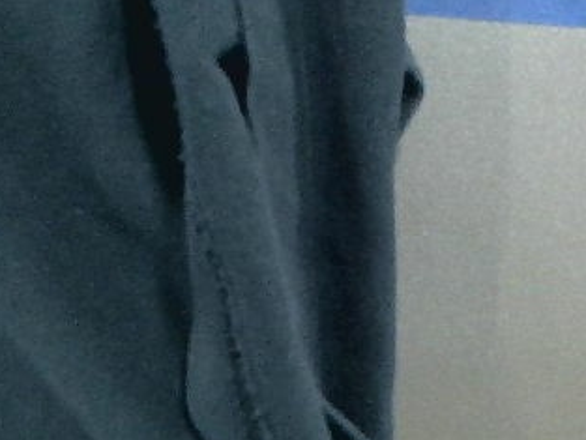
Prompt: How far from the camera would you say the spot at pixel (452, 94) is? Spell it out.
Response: Twenty centimetres

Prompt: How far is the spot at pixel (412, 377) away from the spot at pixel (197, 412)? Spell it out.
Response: Five centimetres

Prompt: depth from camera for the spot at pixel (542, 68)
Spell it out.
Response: Twenty centimetres

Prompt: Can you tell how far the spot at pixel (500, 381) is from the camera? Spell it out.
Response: Twenty centimetres

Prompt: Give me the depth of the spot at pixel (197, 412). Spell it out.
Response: Eighteen centimetres

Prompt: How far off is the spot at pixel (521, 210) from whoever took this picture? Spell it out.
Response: Twenty centimetres

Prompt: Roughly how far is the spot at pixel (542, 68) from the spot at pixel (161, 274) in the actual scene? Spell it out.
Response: Ten centimetres

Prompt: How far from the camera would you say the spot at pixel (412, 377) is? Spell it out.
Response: Twenty centimetres

